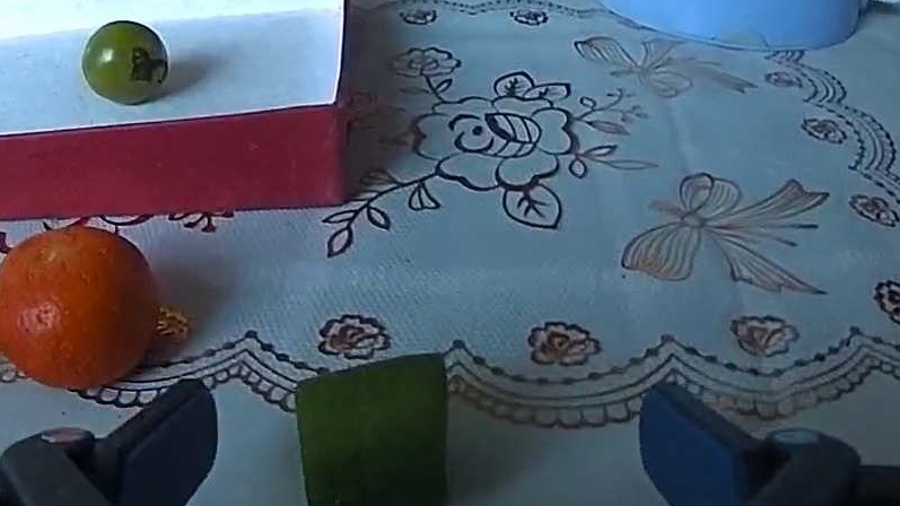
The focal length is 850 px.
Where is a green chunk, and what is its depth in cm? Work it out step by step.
Location: (372, 422)
Edges: (301, 451), (446, 433)
Span in pixels = √((446 - 301)² + (451 - 433)²) = 146 px
True span ≈ 2.7 cm
Depth = focal length · true span / span in pixels = 850 · 2.7 / 146 = 15.7 cm
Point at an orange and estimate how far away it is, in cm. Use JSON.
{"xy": [70, 301], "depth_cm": 17.9}
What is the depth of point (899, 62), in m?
0.357
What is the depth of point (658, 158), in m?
0.283
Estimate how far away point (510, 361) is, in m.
0.200
